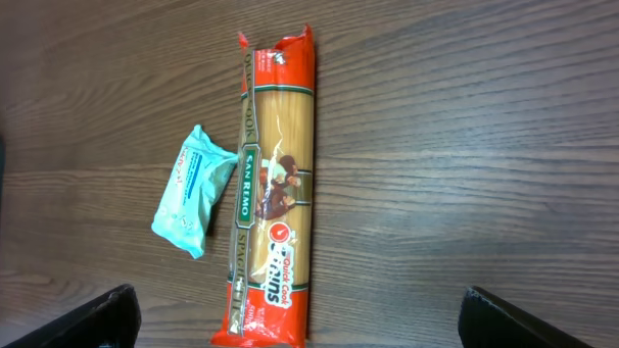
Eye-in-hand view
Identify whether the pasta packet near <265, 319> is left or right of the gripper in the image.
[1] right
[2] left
2
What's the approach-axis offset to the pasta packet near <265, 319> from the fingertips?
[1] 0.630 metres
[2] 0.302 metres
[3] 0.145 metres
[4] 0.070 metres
3
